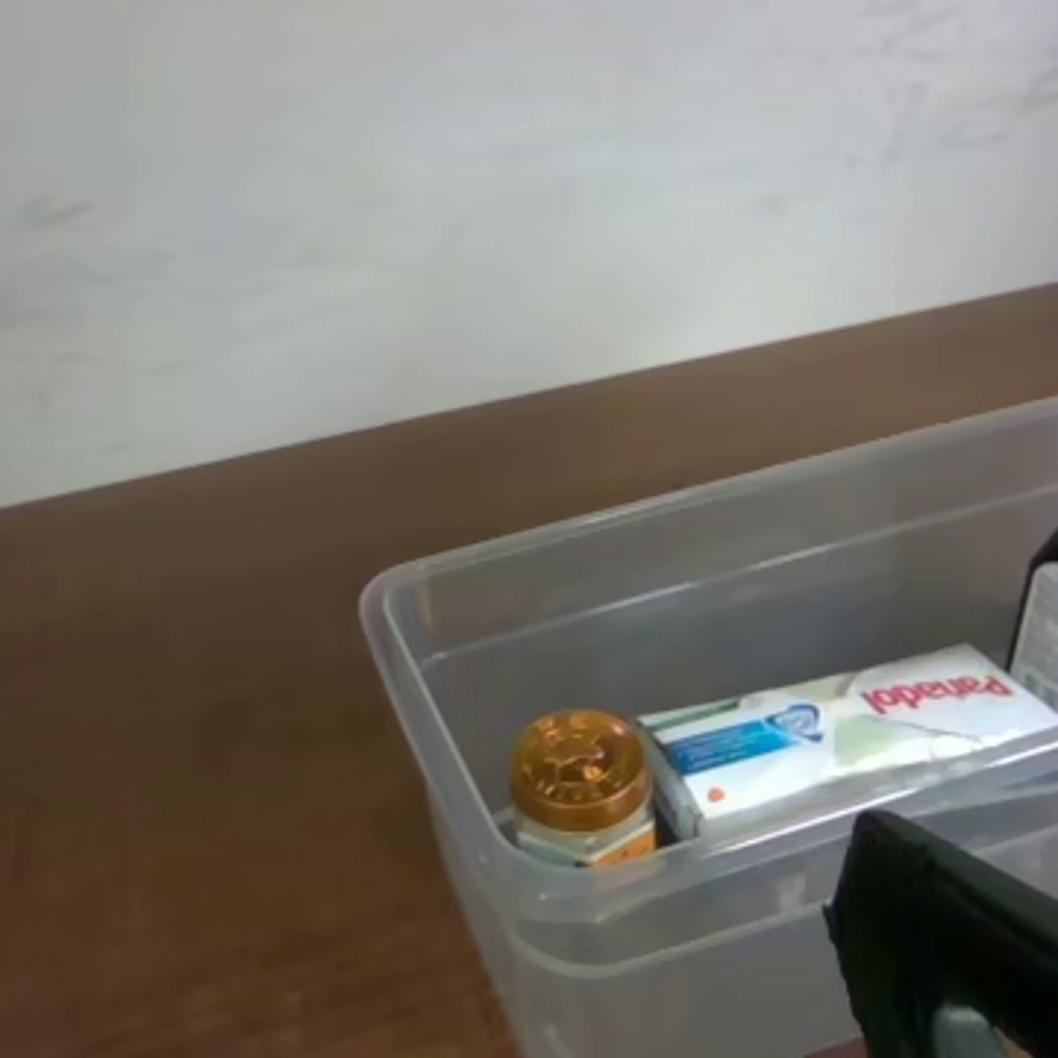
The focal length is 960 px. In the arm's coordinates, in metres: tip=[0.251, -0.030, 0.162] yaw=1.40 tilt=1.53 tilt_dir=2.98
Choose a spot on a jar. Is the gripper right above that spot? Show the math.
Jar: at (577, 771)
Where the gripper would land: below the image
Error right in the image ≈ 0.039 m
Error up in the image ≈ 0.139 m
Image right, in the arm's axes = (cos(yaw), sin(yaw)) = (cos(1.40), sin(1.40)) = (0.170, 0.985)
Image up, in the arm's axes = (-sin(yaw), cos(yaw)) = (-0.985, 0.170)
Move = error right · image right + error up · image up = 0.039 · (0.170, 0.985) + 0.139 · (-0.985, 0.170) = (-0.130, 0.062) m
Target = tip + move = (0.251, -0.030) + (-0.130, 0.062) = (0.121, 0.032) m
Distance to move = √((-0.130)² + 0.062²) = 0.144 m
Lined up (within 0.02 m)? 0.144 ≥ 0.02, so no
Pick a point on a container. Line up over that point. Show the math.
Container: at (733, 574)
Where the gripper would land: below the image
Error right in the image ≈ 0.103 m
Error up in the image ≈ 0.204 m
Image right, in the arm's axes = (cos(yaw), sin(yaw)) = (cos(1.40), sin(1.40)) = (0.170, 0.985)
Image up, in the arm's axes = (-sin(yaw), cos(yaw)) = (-0.985, 0.170)
Move = error right · image right + error up · image up = 0.103 · (0.170, 0.985) + 0.204 · (-0.985, 0.170) = (-0.183, 0.136) m
Target = tip + move = (0.251, -0.030) + (-0.183, 0.136) = (0.068, 0.106) m
Distance to move = √((-0.183)² + 0.136²) = 0.228 m
Lined up already (within 0.02 m)? 0.228 ≥ 0.02, so no
